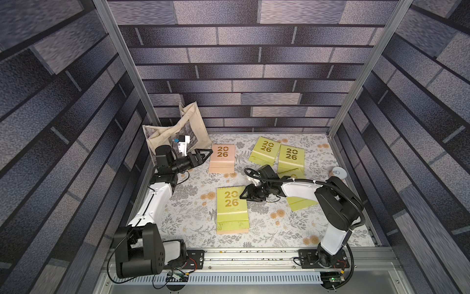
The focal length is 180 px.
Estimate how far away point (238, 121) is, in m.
1.21
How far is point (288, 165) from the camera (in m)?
1.07
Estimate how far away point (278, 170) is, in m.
1.05
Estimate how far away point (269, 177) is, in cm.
75.9
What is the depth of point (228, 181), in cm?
99.9
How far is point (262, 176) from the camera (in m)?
0.78
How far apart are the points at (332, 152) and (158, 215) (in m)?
1.06
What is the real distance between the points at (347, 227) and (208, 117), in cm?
96.0
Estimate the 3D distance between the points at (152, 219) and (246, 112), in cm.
86.1
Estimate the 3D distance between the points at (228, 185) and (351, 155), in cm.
75.8
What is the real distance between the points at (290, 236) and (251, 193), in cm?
27.3
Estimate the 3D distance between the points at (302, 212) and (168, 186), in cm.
66.3
